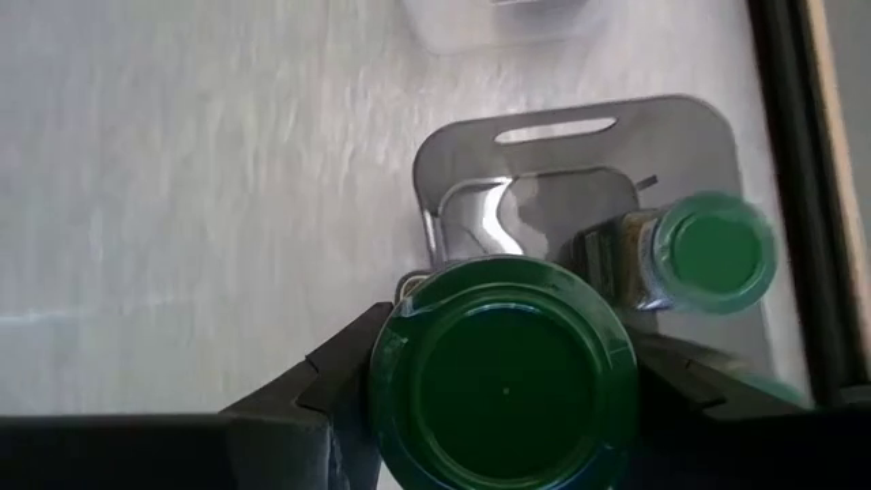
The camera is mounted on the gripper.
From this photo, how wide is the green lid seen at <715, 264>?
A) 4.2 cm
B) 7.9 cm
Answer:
A)
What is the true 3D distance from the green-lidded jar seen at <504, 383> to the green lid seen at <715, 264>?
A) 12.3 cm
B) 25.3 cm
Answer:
A)
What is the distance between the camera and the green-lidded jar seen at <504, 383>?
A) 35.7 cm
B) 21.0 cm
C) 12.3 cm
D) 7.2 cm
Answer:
D)
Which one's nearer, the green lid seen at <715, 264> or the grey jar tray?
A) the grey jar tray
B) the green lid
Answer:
B)
